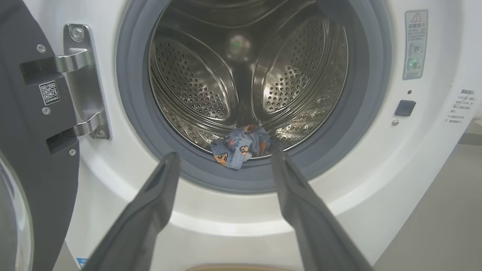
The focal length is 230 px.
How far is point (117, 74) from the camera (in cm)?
25.9
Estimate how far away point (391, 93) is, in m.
0.293
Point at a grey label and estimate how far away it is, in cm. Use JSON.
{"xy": [417, 24], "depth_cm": 25.4}
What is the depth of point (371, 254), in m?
0.421
